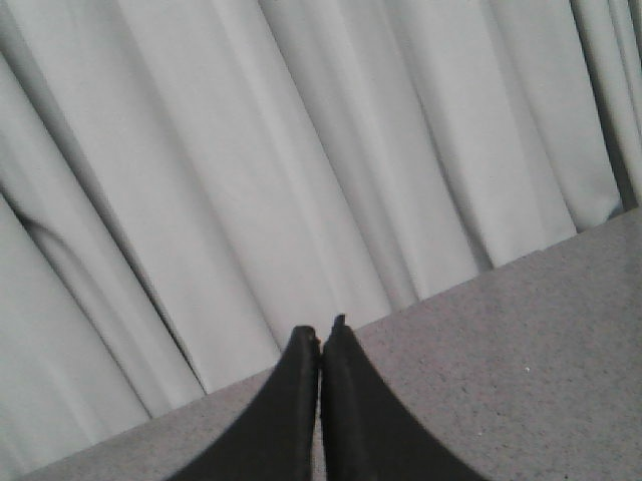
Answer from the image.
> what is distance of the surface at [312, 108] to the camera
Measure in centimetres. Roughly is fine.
About 59cm.
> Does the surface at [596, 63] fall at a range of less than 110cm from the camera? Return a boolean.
True
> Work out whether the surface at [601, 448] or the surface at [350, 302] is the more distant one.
The surface at [350, 302].
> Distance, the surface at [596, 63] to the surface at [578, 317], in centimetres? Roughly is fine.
About 36cm.
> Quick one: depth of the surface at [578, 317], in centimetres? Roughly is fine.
About 53cm.
